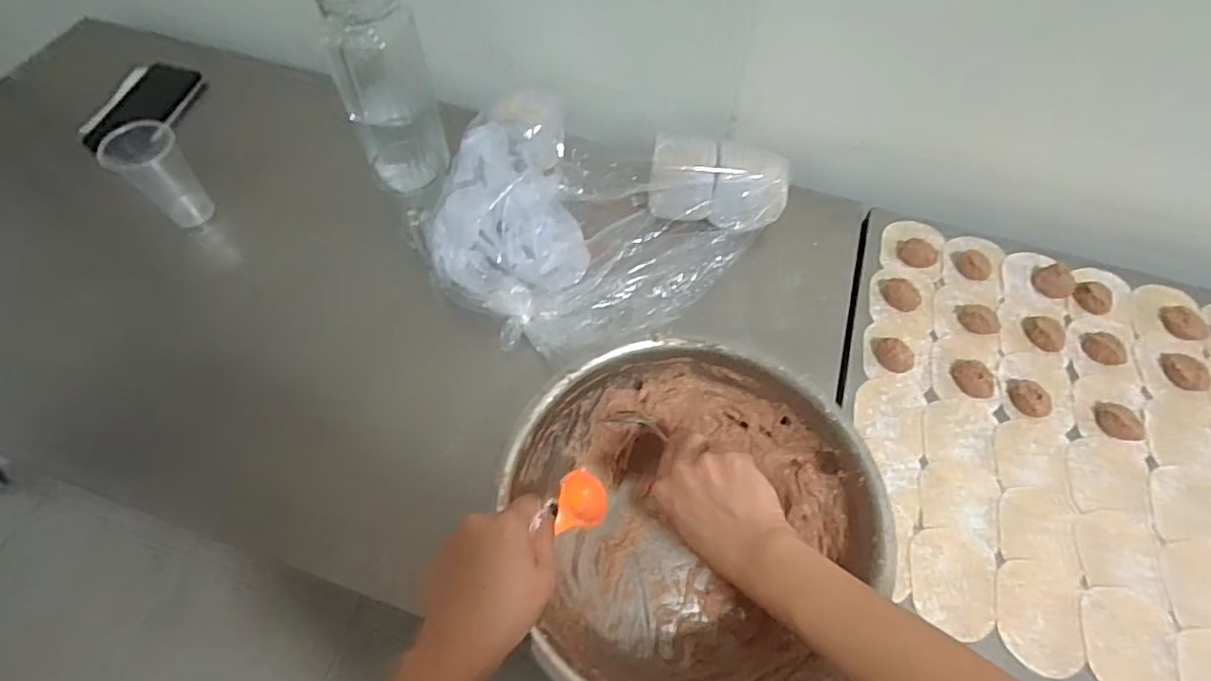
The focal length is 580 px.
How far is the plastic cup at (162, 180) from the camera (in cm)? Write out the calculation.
Edge pixels: (108, 133), (213, 215)
Physical size ≈ 15.5 cm
Apparent size = √((213 − 108)² + (215 − 133)²) = 133 px
Depth = focal length × physical size ÷ apparent size = 580 × 15.5 ÷ 133 = 67.6 cm
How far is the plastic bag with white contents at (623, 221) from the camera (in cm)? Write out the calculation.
Edge pixels: (461, 141), (778, 219)
Physical size ≈ 37.3 cm
Apparent size = √((778 − 461)² + (219 − 141)²) = 326 px
Depth = focal length × physical size ÷ apparent size = 580 × 37.3 ÷ 326 = 66.4 cm
